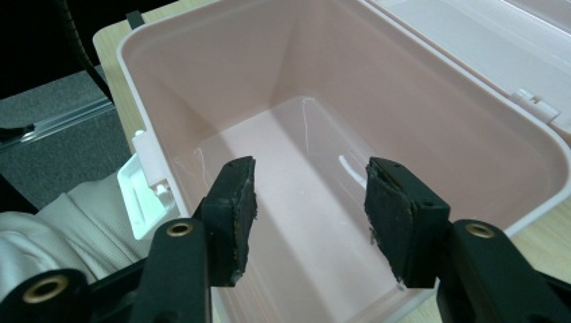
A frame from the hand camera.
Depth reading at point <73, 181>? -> about 1.056 m
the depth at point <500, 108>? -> about 0.140 m
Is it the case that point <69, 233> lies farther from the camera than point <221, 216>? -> yes
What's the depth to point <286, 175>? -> about 0.267 m
